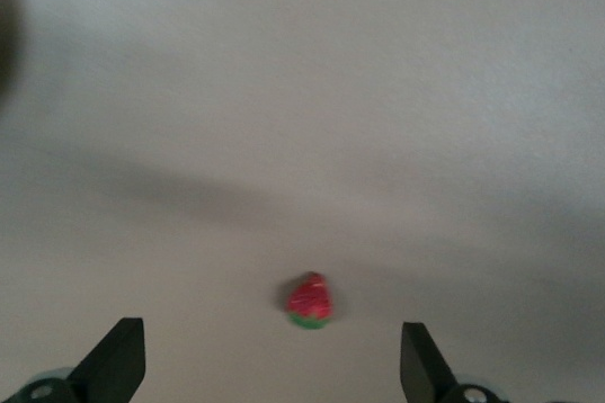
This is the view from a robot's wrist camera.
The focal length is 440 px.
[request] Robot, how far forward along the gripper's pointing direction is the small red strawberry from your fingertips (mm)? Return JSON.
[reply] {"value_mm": 128}
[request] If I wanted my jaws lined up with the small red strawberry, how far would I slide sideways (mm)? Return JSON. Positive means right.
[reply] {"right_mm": 16}
